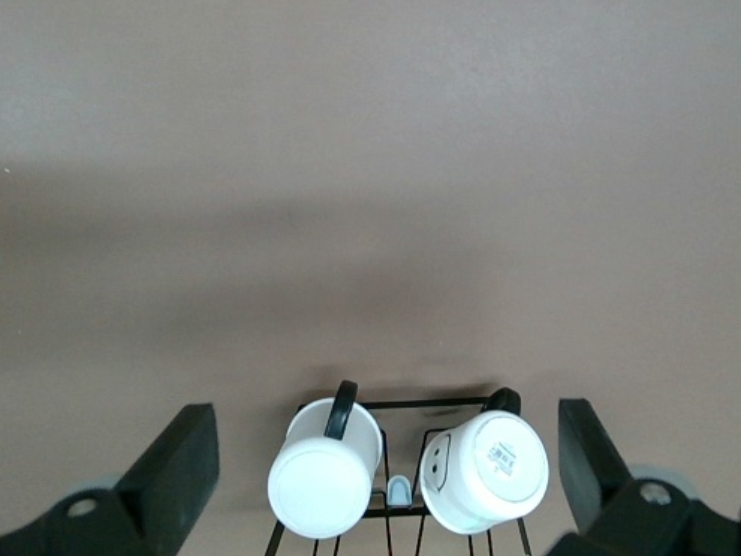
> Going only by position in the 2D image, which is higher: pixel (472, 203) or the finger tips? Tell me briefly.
In the 2D image, pixel (472, 203) appears higher than the finger tips.
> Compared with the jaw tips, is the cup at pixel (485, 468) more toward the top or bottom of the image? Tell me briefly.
The cup at pixel (485, 468) is nearer the bottom of the image than the jaw tips.
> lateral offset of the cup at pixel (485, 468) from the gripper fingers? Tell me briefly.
Something like 6.1 centimeters to the right.
